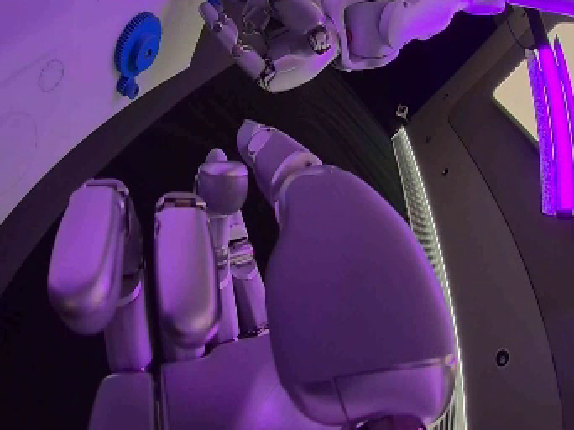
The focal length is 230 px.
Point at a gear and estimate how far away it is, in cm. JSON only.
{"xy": [135, 44], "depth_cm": 17.9}
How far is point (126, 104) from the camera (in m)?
0.244
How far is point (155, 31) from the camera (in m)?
0.193
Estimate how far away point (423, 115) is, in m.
2.327
